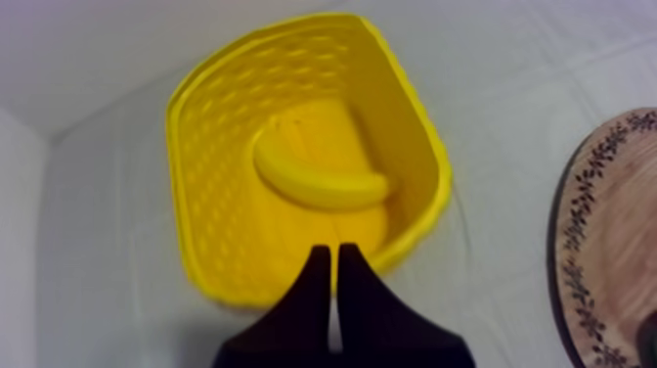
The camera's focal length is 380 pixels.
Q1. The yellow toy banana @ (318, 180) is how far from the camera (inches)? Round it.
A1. 14 inches

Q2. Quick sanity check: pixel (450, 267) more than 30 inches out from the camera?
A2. no

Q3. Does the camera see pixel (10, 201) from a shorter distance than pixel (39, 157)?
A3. yes

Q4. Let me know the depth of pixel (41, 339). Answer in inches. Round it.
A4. 15 inches

